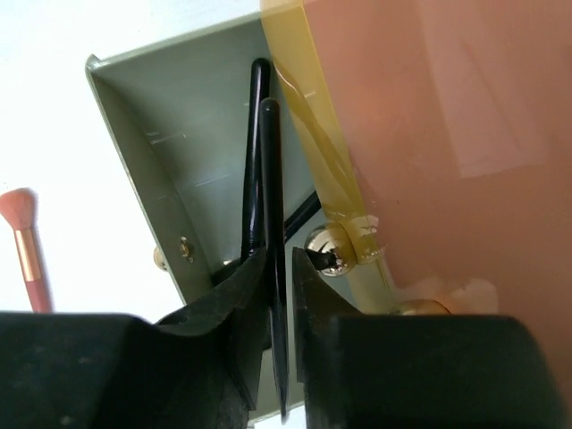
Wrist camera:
Input: Find the depth of point x=272, y=308.
a: 193 mm b: 287 mm c: 88 mm d: 130 mm
Output: d
Input: whats closer to the camera point x=26, y=208 or point x=232, y=373
a: point x=26, y=208 b: point x=232, y=373
Output: b
Input: Find the depth of point x=25, y=205.
a: 255 mm b: 173 mm
Output: a
Input: Depth estimate for point x=128, y=187, please.
a: 263 mm b: 167 mm
Output: a
Input: Give me the range from the camera to point x=78, y=64.
a: 150 mm b: 243 mm
Output: b
Input: Estimate the camera's range to point x=111, y=300.
a: 575 mm b: 279 mm c: 1182 mm
Output: b
